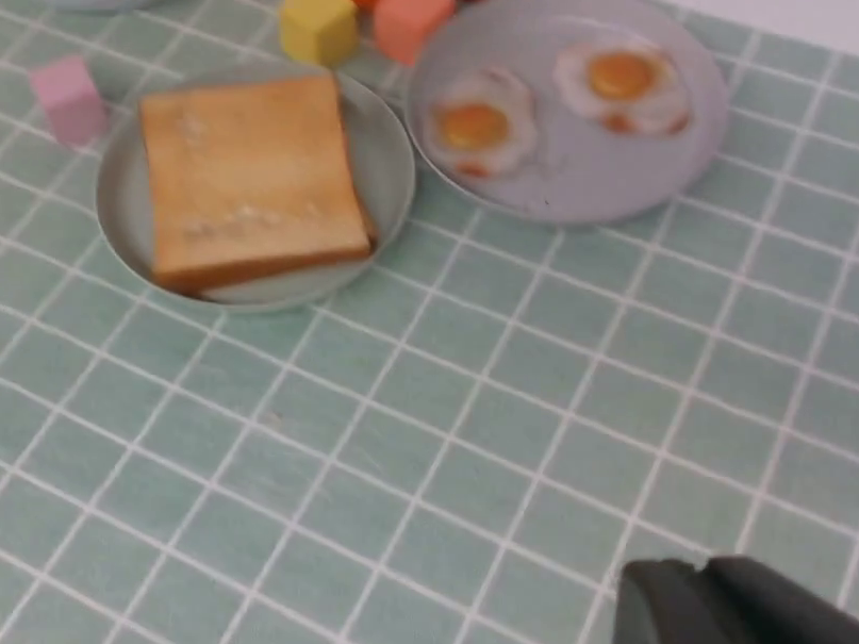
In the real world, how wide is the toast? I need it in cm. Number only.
11.0
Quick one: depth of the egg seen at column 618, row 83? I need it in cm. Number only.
59.0
